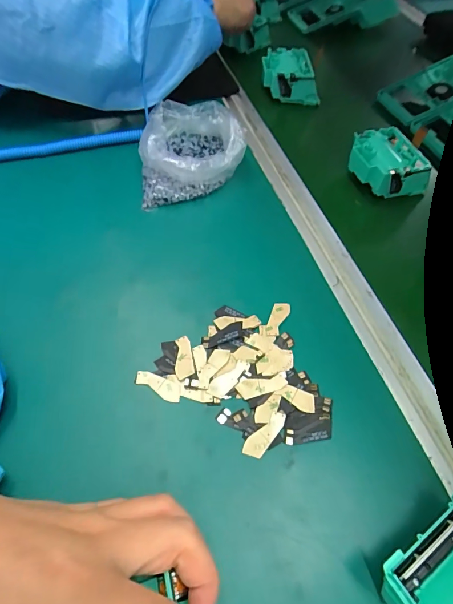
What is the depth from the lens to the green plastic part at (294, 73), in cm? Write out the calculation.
Edge pixels: (293, 48), (294, 104)
True size across the line of sight ≈ 8.0 cm
Apparent size = √((294 − 293)² + (104 − 48)²) = 56 px
Focal length ≈ 370 px
Depth = focal length × true size / apparent size = 370 × 8.0 / 56 = 52.9 cm
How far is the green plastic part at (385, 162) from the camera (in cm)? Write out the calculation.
Edge pixels: (347, 167), (432, 167)
True size across the line of sight ≈ 9.6 cm
Apparent size = 432 − 347 = 85 px
Depth = focal length × true size / apparent size = 370 × 9.6 / 85 = 41.8 cm
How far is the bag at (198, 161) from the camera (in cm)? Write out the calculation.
Edge pixels: (168, 100), (168, 205)
True size across the line of sight ≈ 11.5 cm
Apparent size = 205 − 100 = 105 px
Depth = focal length × true size / apparent size = 370 × 11.5 / 105 = 40.5 cm
